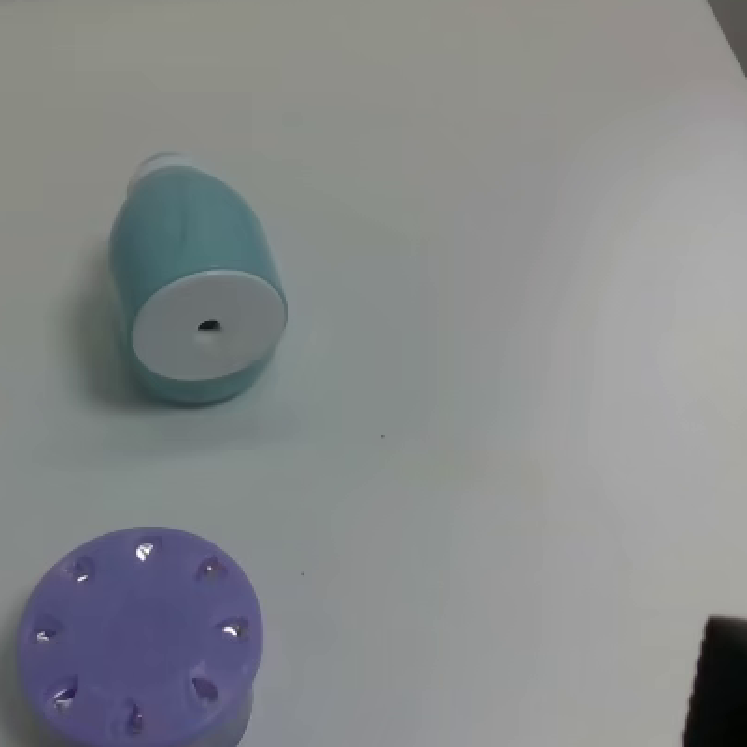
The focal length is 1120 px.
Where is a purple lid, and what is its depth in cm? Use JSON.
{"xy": [139, 645], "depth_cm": 34.4}
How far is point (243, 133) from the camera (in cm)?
58.3
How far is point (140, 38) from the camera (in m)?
0.638
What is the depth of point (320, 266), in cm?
52.2
